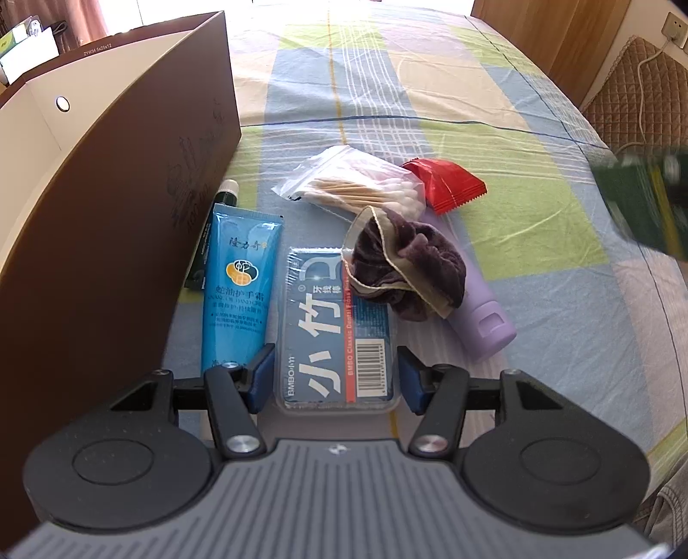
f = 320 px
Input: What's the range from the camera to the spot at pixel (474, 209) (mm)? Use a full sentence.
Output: The range from the camera to the spot at pixel (474, 209) is 226 mm.
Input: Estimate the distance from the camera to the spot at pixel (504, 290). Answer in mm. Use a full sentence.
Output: The distance from the camera to the spot at pixel (504, 290) is 194 mm.
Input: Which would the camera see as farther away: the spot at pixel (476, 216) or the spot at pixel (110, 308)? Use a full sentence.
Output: Checking the spot at pixel (476, 216) against the spot at pixel (110, 308), the farther from the camera turns out to be the spot at pixel (476, 216).
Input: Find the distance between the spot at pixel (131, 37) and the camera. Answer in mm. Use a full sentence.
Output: Looking through the camera, the spot at pixel (131, 37) is about 156 mm away.
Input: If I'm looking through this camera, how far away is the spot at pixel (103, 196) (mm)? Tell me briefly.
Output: The depth of the spot at pixel (103, 196) is 96 mm.
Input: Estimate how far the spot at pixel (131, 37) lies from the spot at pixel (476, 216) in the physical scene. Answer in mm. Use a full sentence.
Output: From the spot at pixel (476, 216) to the spot at pixel (131, 37) it is 305 mm.
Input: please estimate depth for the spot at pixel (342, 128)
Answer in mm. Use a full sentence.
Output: The camera sees the spot at pixel (342, 128) at a depth of 262 mm.
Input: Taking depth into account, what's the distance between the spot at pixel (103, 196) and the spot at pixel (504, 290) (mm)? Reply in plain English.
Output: Straight-line distance, the spot at pixel (103, 196) to the spot at pixel (504, 290): 227 mm.
